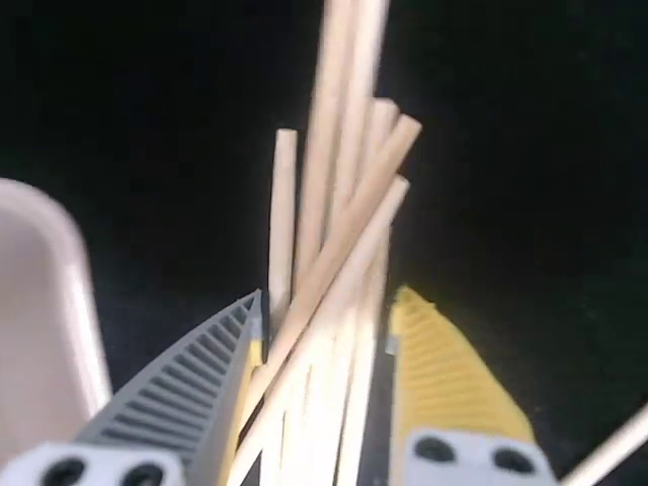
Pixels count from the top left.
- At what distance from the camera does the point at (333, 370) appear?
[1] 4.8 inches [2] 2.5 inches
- 1
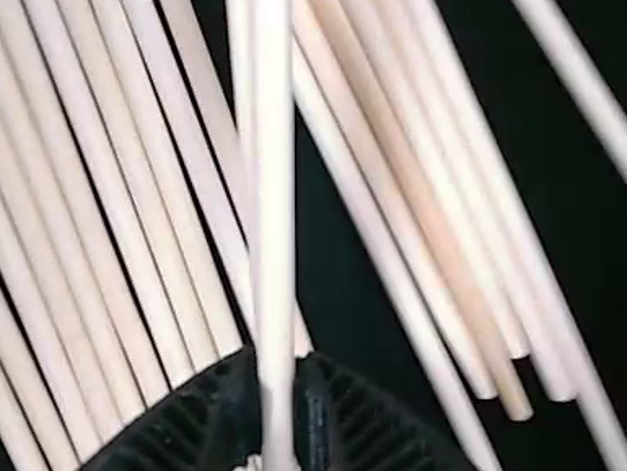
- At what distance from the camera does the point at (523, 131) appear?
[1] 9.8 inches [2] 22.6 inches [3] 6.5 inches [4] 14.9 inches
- 3
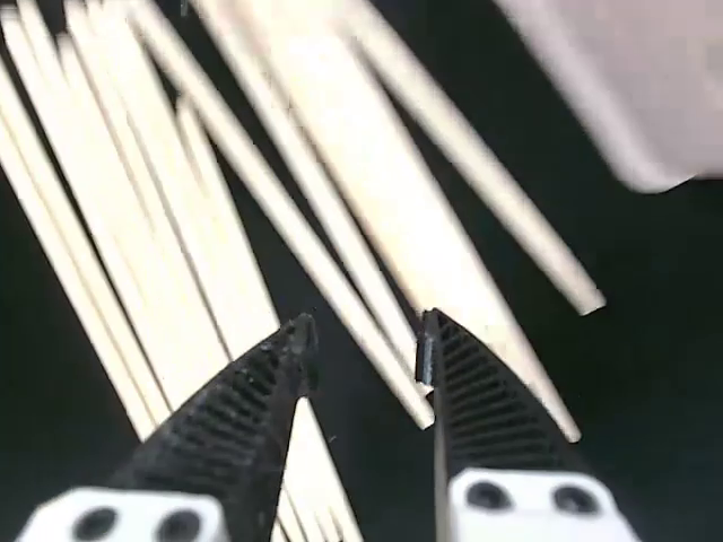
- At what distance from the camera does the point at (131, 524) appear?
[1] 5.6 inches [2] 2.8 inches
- 2
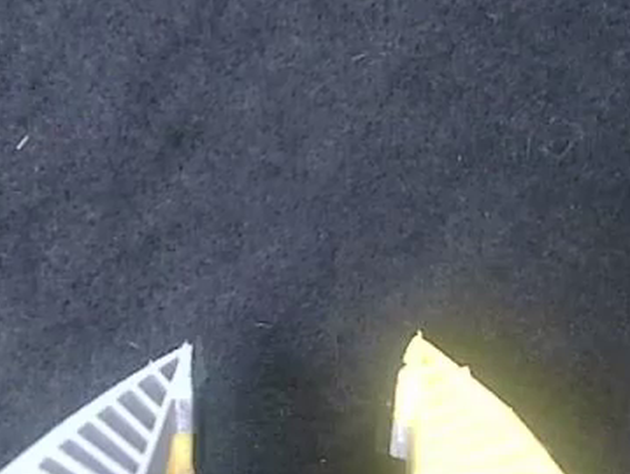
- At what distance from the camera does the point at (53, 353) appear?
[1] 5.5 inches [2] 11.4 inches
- 1
